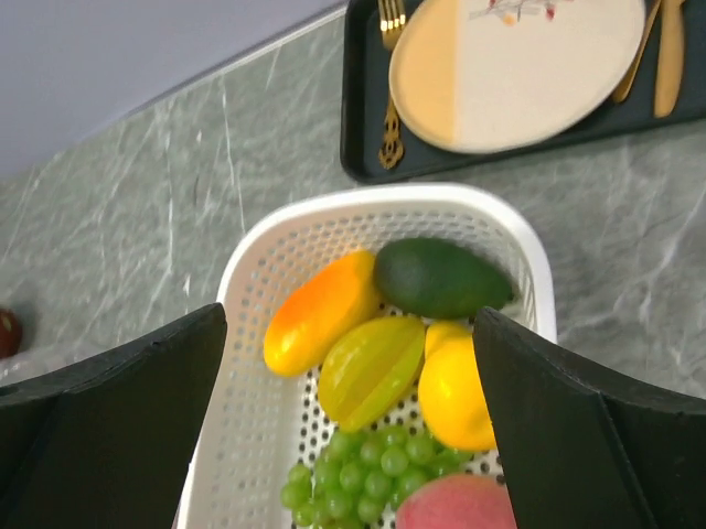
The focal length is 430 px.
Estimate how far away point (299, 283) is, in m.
0.385
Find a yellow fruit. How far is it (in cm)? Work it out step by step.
Position in the image: (452, 399)
Edges: (435, 324), (463, 450)
Apparent span = √((463 − 435)² + (450 − 324)²) = 129 px
Physical span ≈ 8.2 cm
Depth = focal length × physical span / apparent span = 430 × 8.2 / 129 = 27.3 cm
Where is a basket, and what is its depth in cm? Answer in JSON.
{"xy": [266, 423], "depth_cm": 35.4}
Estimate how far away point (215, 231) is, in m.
0.486
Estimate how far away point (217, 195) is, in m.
0.501
